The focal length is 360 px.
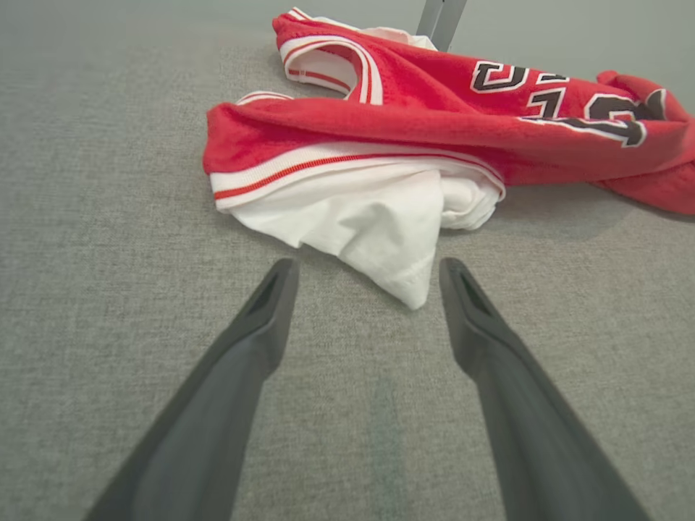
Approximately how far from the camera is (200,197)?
17.0 centimetres

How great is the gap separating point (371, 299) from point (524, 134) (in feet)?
0.334

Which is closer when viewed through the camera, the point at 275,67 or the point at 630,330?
the point at 630,330

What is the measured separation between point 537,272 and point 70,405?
209mm

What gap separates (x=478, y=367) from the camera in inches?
3.11

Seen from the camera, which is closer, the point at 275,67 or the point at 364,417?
the point at 364,417

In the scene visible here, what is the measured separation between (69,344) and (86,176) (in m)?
0.083

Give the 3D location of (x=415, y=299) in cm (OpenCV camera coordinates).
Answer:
(2.9, 1.7, 15.0)

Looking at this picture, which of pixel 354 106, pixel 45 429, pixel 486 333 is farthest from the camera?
pixel 354 106

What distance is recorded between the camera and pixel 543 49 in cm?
70.1

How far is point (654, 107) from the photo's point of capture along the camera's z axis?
19.4 centimetres

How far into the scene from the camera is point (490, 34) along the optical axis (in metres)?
0.666

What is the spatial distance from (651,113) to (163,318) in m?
0.279

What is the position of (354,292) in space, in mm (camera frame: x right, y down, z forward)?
(3, 14, 157)

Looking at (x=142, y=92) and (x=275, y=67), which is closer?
(x=142, y=92)

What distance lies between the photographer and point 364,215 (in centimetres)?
14.6

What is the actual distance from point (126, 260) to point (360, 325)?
0.323 ft

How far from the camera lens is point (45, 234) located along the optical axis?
0.470 feet

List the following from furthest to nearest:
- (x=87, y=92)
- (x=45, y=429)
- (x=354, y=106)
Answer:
1. (x=87, y=92)
2. (x=354, y=106)
3. (x=45, y=429)

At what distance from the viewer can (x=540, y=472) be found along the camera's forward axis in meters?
0.056

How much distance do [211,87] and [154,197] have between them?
10.7 centimetres

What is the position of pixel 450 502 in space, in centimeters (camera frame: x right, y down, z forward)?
(3.6, 8.5, 12.4)

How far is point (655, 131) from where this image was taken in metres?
0.155
